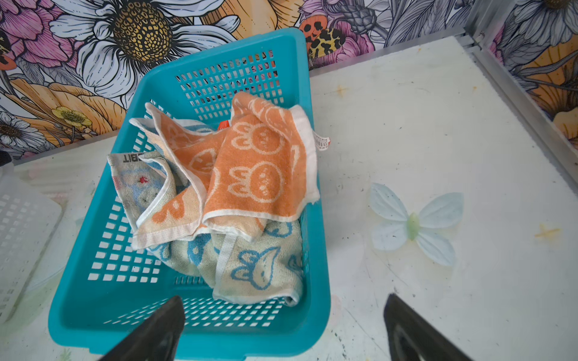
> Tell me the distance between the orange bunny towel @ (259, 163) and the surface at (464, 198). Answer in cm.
24.8
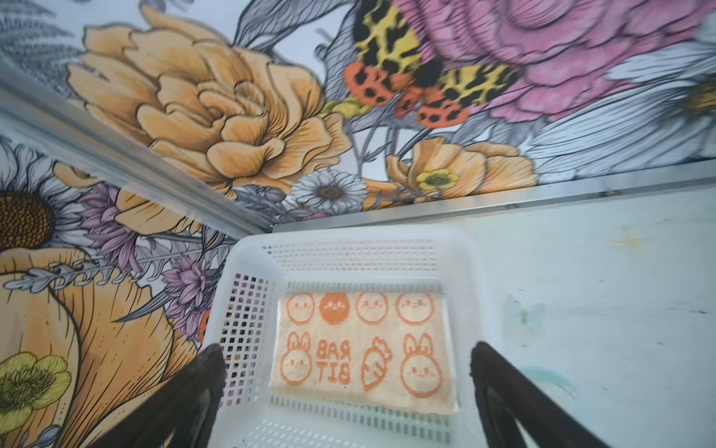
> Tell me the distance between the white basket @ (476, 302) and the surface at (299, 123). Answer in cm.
25.5
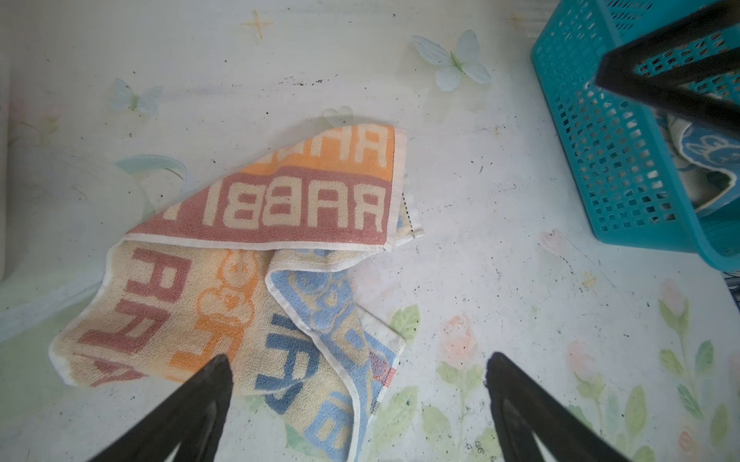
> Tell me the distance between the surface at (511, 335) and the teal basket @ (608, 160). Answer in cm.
22.0
